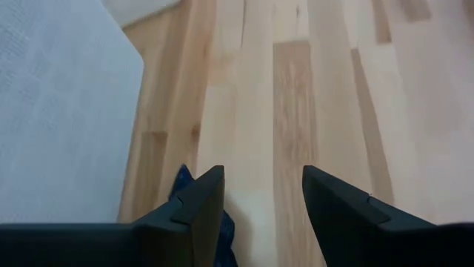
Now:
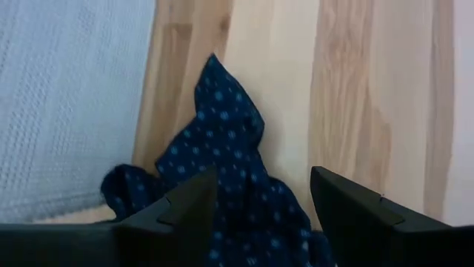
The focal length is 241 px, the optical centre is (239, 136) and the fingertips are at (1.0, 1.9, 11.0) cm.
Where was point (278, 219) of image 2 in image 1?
out of view
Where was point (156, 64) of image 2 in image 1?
[135, 167]
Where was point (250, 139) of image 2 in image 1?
[221, 243]
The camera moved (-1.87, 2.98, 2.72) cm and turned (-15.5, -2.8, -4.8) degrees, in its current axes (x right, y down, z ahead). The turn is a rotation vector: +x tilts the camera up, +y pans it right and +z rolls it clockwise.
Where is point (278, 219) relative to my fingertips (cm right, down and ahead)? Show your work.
Same point in image 1: out of view, so can't triangulate
Depth ≈ 18.6 cm
Right of the camera = (x − centre x) × depth ÷ focal length = (278 − 239) × 18.6 ÷ 241 = 3.0 cm
Down from the camera = (y − centre y) × depth ÷ focal length = (219 − 136) × 18.6 ÷ 241 = 6.4 cm
From the fingertips = (right, down, depth) − fingertips = (3.0, 6.4, 18.6) − (1.0, 1.9, 11.0) = (2.0, 4.5, 7.6) cm
Between the fingers? no
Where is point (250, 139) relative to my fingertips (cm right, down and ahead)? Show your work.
Same point in image 1: (221, 243)
Lens distortion: small
Corrected for the turn = (221, 243) rotated by (15.5, 2.8, 4.8) degrees = (228, 170)
Disparity in y = 170 − 139 = 31 px
Pixels from centre = 170 − 136 = 34 px
Depth = (focal length × move down − pixels from centre × move ahead) ÷ disparity = (241 × 2.98 − 34 × 2.72) ÷ 31 = (718.18 − 92.48) ÷ 31 = 625.7 ÷ 31 = 20.2 cm
Right of the camera = (x − centre x) × depth ÷ focal length = (250 − 239) × 20.2 ÷ 241 = 0.9 cm
Down from the camera = (y − centre y) × depth ÷ focal length = (139 − 136) × 20.2 ÷ 241 = 0.3 cm
From the fingertips = (right, down, depth) − fingertips = (0.9, 0.3, 20.2) − (1.0, 1.9, 11.0) = (-0.1, -1.6, 9.2) cm
Between the fingers? no
